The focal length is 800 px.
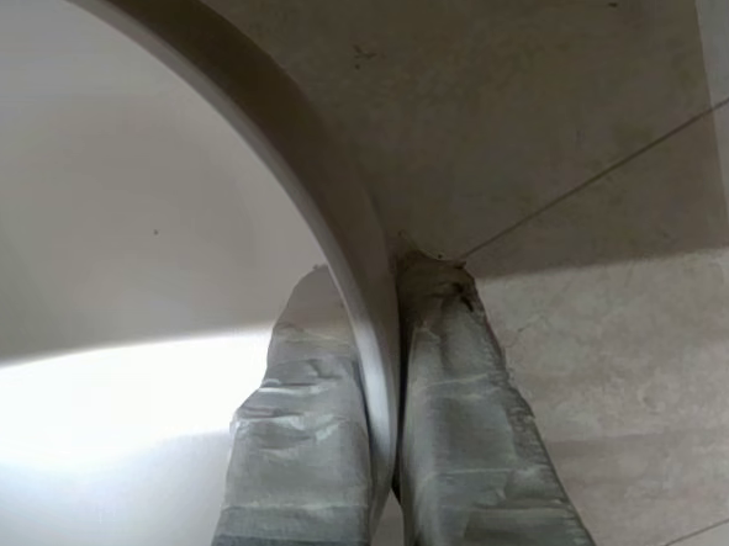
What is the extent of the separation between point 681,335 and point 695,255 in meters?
0.069

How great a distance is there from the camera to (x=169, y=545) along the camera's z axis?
0.505ft

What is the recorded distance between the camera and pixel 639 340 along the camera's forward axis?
2.175 ft

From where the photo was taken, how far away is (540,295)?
0.659 m

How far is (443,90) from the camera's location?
2.001 ft

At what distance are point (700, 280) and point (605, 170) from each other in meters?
0.117

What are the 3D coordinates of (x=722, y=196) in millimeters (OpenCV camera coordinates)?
(264, -56, 609)

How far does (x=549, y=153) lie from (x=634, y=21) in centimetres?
10.5

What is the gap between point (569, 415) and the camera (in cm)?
69.7

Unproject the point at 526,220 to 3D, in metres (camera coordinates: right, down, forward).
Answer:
(0.126, -0.041, 0.637)

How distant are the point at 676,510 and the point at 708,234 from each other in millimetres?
261

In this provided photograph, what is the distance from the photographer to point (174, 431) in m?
0.163

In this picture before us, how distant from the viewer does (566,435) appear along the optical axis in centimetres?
70.4

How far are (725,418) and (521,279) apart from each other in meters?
0.213

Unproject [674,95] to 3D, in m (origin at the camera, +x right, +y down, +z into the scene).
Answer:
(0.219, -0.125, 0.587)

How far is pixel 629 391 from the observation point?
0.680m

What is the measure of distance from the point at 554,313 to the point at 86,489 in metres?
0.549

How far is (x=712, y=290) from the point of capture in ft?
2.094
